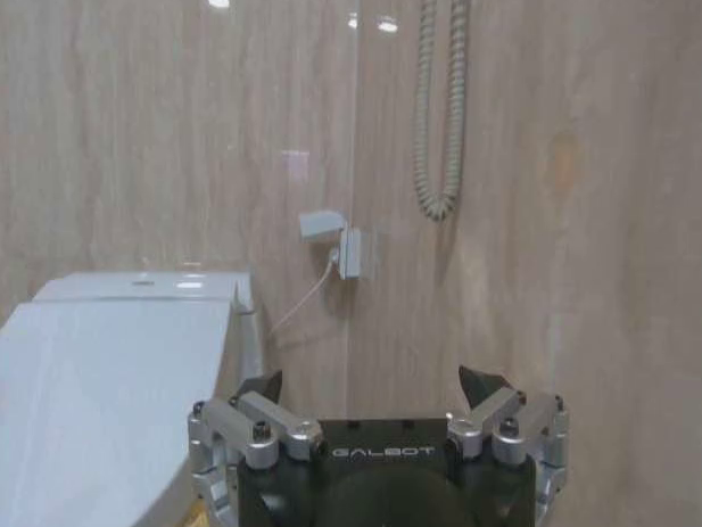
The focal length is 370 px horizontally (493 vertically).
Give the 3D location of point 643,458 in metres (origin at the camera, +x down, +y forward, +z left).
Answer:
(0.067, 0.163, -0.134)

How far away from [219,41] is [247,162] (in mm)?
192

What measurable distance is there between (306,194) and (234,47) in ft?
0.88

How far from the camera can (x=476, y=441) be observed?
0.390ft

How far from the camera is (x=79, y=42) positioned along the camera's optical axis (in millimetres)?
719

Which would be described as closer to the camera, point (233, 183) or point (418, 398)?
point (418, 398)

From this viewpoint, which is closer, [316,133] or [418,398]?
[418,398]

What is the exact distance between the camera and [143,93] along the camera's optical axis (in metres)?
0.74

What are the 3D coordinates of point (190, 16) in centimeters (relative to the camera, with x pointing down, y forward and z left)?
(-37.7, 75.1, 32.6)

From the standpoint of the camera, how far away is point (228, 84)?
76.7 centimetres

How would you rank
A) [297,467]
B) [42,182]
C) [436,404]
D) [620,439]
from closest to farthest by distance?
[297,467] < [620,439] < [436,404] < [42,182]

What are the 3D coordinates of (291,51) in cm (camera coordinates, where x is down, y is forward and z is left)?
(-33.8, 78.5, 12.6)

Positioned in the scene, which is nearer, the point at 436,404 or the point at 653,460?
the point at 653,460

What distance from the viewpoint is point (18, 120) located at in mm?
706

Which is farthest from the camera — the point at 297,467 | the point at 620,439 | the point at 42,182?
the point at 42,182

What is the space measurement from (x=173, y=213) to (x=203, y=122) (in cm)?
15.3

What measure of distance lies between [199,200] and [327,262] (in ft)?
0.92

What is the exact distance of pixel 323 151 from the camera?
80.2cm

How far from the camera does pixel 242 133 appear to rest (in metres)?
0.77

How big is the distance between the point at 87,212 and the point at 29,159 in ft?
0.40

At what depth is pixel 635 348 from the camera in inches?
6.62

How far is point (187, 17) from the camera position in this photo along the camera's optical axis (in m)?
0.75
